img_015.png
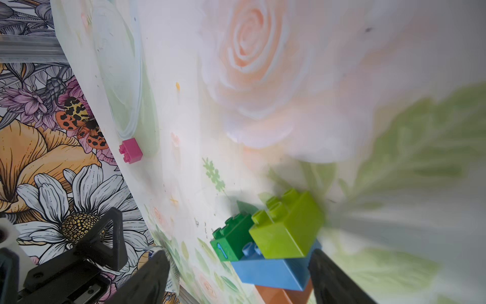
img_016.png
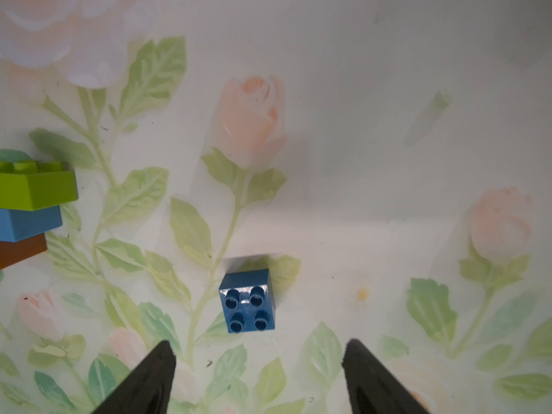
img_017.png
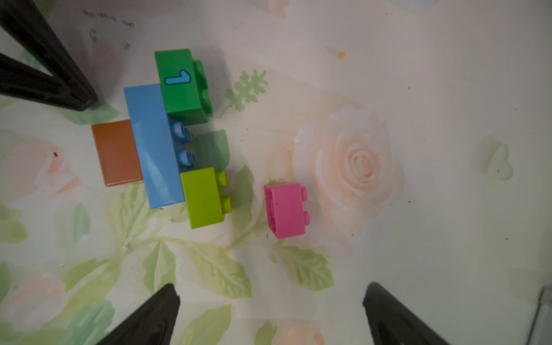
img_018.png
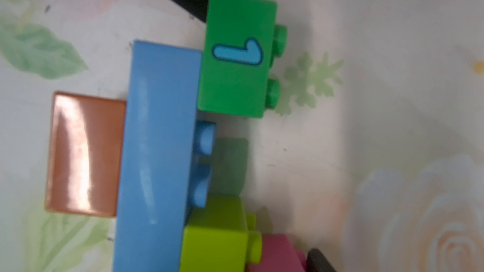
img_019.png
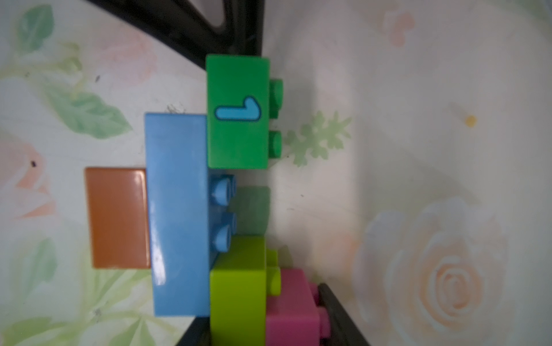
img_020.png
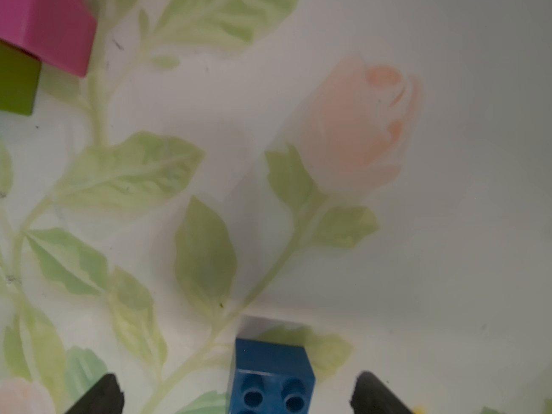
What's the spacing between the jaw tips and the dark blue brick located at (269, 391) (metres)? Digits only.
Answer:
0.025
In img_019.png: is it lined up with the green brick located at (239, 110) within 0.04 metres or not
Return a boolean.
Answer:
false
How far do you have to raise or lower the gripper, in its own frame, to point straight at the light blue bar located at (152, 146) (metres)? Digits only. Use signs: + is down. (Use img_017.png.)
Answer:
-0.054
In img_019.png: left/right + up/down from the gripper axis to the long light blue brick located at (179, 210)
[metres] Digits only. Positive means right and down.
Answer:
-0.032, -0.050
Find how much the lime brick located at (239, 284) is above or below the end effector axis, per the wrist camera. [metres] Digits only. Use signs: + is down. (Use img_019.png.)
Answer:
-0.025
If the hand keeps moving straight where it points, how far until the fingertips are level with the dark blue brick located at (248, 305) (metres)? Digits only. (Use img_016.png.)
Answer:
0.046
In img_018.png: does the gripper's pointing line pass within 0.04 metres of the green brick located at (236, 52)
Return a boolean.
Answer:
false
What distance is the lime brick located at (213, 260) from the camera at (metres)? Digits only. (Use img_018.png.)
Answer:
0.069
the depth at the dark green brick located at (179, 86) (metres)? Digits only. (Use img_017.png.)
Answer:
0.113
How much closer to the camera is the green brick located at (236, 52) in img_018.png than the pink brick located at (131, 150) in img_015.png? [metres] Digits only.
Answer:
0.235
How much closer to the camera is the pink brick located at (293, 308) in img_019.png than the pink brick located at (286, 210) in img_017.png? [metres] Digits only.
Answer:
0.054
